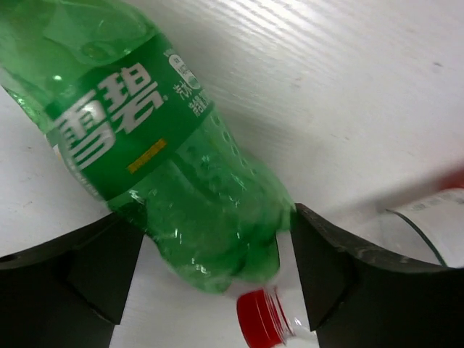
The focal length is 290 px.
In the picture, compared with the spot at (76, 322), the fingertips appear higher.
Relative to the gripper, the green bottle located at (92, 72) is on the left.
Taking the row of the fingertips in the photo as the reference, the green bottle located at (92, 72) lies above it.
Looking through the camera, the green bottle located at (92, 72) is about 84 mm away.
